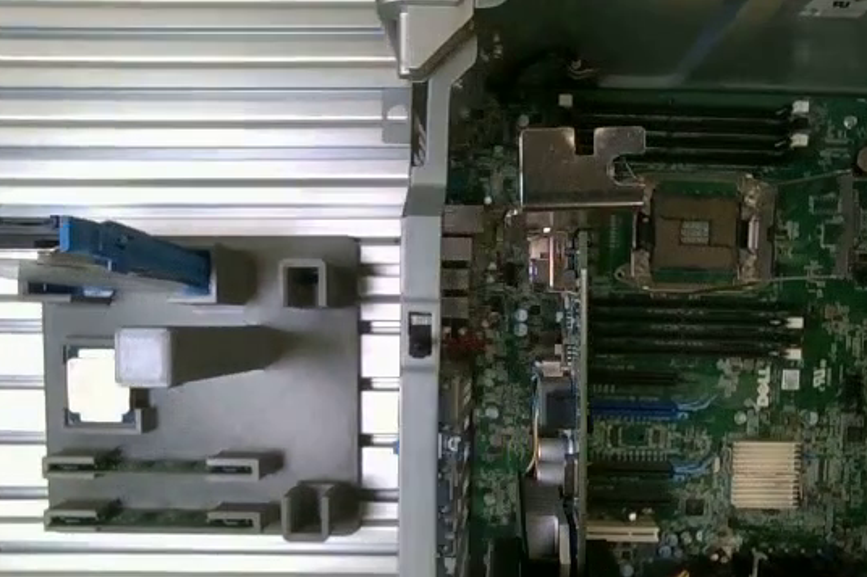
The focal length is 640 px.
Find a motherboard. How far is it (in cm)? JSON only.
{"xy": [723, 404], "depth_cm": 41.9}
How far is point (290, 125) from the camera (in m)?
0.43
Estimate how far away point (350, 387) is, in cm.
44.0
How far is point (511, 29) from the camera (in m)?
0.33
